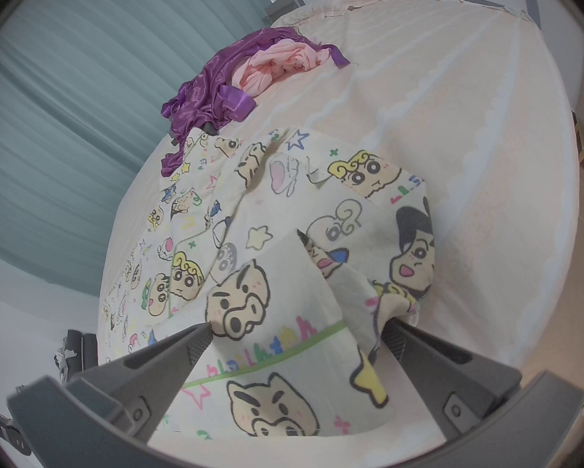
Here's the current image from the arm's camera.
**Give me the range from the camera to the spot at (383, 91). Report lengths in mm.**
140 millimetres

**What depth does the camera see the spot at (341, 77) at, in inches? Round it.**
7 inches

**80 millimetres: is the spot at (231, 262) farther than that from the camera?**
yep

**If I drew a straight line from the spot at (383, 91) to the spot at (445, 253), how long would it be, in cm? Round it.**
17 centimetres

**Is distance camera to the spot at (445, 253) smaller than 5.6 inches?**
yep

